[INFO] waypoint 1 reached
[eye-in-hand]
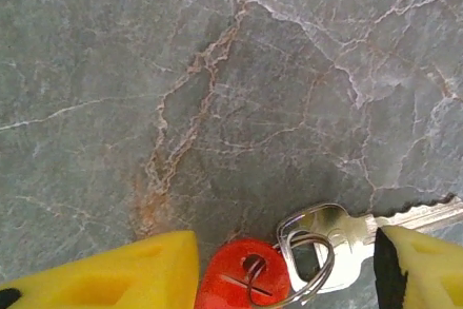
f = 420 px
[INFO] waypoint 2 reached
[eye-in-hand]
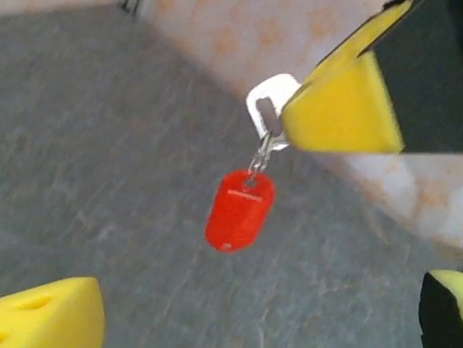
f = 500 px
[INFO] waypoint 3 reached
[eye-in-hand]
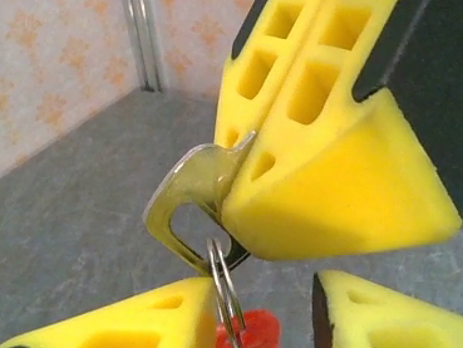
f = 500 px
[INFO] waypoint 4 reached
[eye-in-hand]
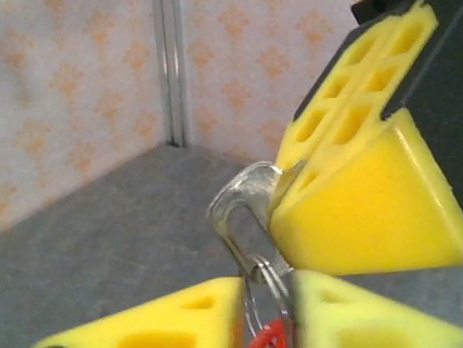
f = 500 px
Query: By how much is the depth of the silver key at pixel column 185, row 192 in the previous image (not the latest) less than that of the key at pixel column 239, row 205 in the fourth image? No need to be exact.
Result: 21 millimeters
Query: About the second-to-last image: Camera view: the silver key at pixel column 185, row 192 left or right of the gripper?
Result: left
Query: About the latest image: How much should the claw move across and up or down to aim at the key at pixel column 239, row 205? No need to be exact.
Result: left 5 millimeters / up 8 millimeters
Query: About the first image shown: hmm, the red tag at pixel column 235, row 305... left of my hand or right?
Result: left
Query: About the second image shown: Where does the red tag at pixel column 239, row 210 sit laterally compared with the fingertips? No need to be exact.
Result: left 9 millimeters
